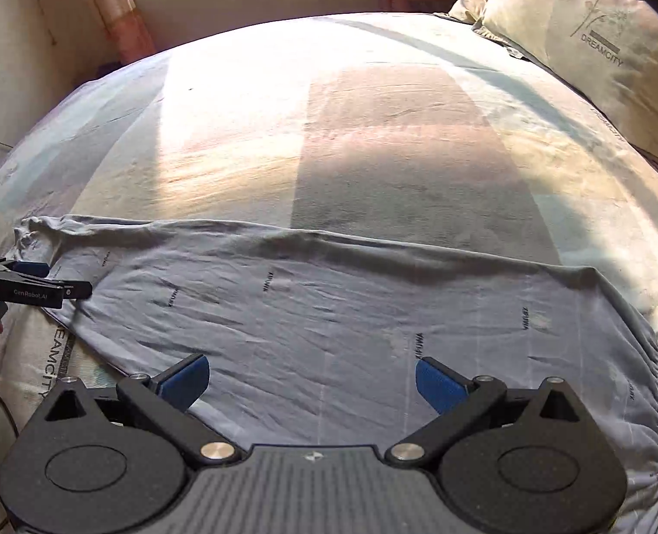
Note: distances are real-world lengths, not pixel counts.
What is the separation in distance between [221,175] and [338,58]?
1.299ft

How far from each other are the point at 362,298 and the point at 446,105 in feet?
1.071

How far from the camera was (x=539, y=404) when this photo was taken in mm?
66

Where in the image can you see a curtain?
[122,26]

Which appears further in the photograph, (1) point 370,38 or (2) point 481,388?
(1) point 370,38

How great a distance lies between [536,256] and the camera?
23.9 centimetres

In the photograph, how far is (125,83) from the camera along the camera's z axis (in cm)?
73.9

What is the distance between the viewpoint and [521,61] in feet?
1.810

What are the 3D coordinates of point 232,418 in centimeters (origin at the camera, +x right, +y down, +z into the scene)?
(-6.4, 10.1, 19.0)

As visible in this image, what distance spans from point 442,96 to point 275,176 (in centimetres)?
28.4

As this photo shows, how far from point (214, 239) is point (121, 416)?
22.4 centimetres

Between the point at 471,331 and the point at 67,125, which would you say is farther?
the point at 67,125

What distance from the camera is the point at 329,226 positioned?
0.905 ft

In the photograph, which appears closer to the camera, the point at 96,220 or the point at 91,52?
the point at 96,220

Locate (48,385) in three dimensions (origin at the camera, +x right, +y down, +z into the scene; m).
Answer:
(-0.269, 0.110, 0.203)

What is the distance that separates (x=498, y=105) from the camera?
0.392 m

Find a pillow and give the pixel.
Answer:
(584, 57)

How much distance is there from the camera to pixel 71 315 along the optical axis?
247mm

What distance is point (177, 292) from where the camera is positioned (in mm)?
253
